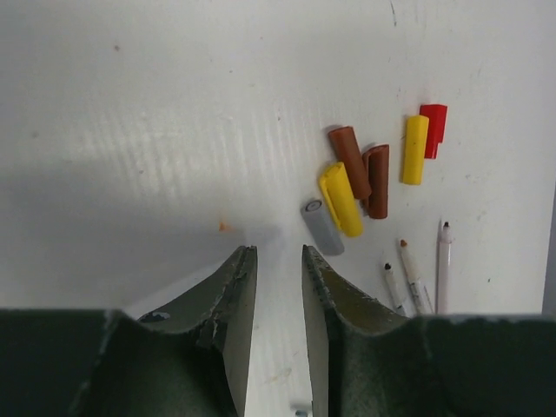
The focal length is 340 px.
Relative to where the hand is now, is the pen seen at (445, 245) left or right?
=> right
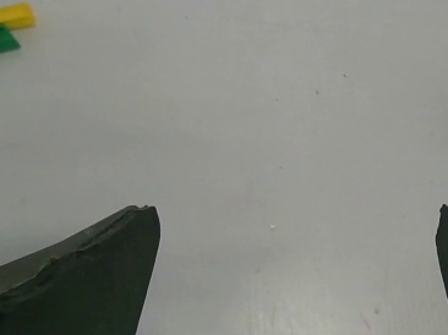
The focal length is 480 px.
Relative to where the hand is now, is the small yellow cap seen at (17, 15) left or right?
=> left
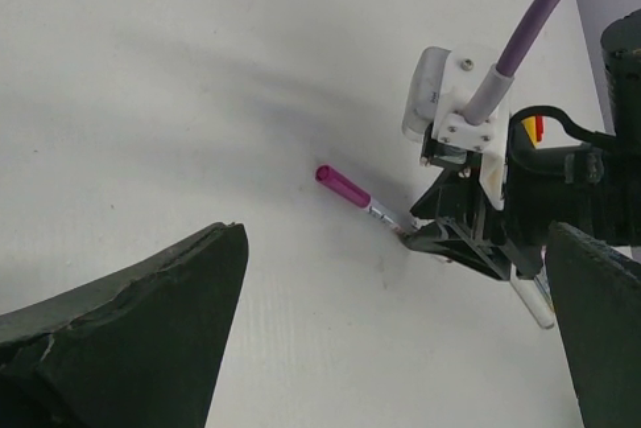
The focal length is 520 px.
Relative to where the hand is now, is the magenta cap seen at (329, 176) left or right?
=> left
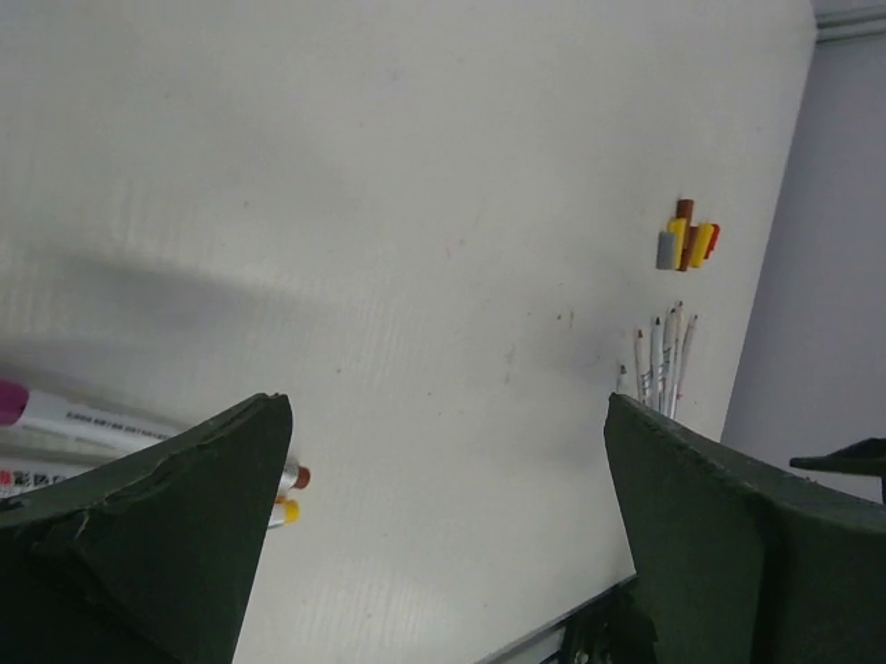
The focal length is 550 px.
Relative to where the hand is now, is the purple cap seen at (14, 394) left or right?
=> left
